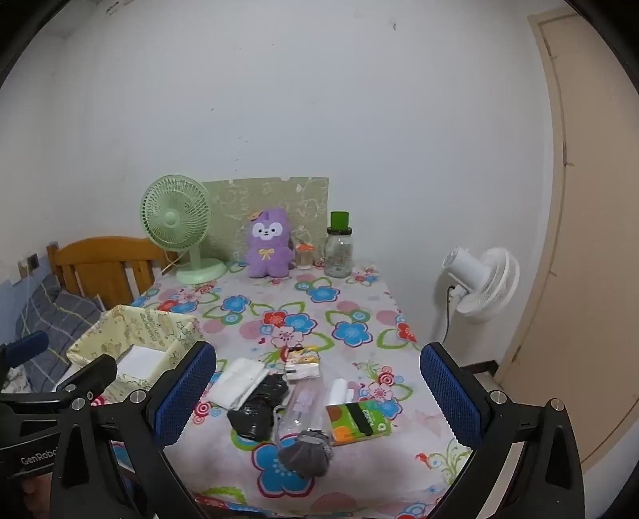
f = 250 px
**Pushing the green lid near (338, 216) in a straight line until it touches the green desk fan near (176, 209): which way does the green lid near (338, 216) travel in the camera's view, right or left?**
Left

**Suppose the green lid near (338, 216) slid a tiny bit left within the picture. Would its on-screen distance from the green desk fan near (176, 209) grow?**
No

